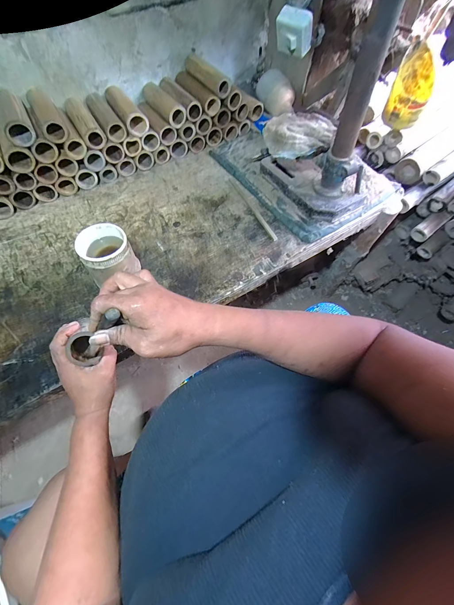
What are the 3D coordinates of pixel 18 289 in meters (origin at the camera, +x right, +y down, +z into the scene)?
(-0.480, -0.030, 0.614)

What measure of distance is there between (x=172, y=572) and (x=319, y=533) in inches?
5.22

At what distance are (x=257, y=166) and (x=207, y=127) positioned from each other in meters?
0.198

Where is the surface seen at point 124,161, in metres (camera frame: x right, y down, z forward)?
(-0.295, -0.408, 0.770)

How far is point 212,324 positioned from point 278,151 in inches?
20.76

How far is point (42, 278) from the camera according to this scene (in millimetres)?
627

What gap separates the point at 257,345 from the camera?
1.036 ft

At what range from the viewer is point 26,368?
53.5 centimetres

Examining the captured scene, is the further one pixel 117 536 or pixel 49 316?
pixel 49 316

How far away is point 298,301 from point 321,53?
2.711ft

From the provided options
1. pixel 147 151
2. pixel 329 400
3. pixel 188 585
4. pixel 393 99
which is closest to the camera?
pixel 188 585

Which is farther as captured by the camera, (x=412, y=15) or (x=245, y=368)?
(x=412, y=15)

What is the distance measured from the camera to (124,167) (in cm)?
78.9

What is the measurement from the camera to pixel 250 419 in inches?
11.72

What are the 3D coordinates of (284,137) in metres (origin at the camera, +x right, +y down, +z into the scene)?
(0.137, -0.396, 0.640)

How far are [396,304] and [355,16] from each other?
0.942 m

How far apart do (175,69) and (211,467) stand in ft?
3.405

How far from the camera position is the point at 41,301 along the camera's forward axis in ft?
1.973

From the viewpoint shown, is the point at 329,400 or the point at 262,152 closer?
the point at 329,400

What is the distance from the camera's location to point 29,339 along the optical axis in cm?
55.9

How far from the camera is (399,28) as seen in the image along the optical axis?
61.6 cm

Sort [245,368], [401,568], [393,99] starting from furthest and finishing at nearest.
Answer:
[393,99] > [245,368] > [401,568]

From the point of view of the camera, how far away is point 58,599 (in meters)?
0.264
